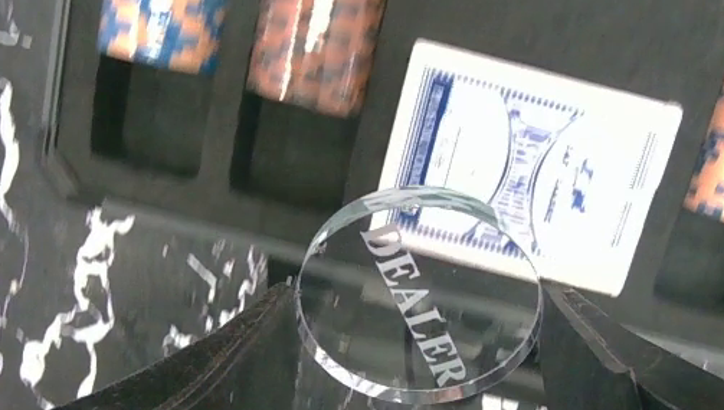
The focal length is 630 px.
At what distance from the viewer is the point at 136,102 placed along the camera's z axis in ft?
0.81

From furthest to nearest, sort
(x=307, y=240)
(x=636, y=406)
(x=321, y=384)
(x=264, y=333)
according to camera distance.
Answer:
(x=321, y=384) > (x=307, y=240) > (x=264, y=333) > (x=636, y=406)

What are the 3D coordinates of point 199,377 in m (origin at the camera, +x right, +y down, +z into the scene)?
(-0.023, 0.024, 0.091)

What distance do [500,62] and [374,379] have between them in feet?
0.35

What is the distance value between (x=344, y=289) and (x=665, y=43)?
135 mm

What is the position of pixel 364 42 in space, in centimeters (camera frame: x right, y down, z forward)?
(0.1, -5.2, 20.2)

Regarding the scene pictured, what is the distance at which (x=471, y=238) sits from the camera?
0.14 metres

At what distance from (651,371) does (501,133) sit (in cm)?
12.8

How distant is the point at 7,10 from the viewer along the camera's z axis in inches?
10.95

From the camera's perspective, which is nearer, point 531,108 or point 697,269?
point 531,108

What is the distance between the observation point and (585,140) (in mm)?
199

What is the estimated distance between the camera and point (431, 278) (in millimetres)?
145

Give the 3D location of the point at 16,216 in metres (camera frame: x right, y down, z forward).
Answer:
(-0.154, 0.005, 0.297)

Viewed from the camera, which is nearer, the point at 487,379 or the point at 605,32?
the point at 487,379

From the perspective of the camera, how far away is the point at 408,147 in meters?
0.21

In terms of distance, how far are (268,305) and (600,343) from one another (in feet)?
0.21

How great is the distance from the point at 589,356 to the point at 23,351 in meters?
0.29

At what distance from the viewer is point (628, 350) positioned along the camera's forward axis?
0.09 meters

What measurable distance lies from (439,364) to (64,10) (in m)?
0.17

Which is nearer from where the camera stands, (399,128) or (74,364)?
(399,128)

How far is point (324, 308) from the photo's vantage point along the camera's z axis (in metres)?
0.15

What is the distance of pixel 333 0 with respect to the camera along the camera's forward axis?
0.19 m

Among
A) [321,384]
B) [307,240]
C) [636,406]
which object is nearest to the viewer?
[636,406]
